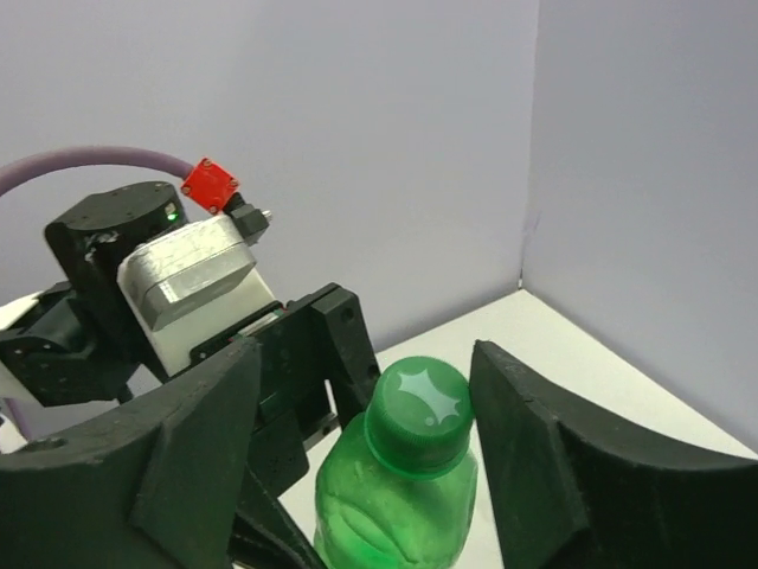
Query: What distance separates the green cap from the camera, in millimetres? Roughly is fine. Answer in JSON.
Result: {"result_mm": 138}
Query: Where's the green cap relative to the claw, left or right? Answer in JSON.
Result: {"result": "right"}
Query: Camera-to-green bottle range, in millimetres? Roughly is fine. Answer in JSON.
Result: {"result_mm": 149}
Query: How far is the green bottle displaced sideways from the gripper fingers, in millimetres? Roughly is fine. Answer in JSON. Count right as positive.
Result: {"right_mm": 11}
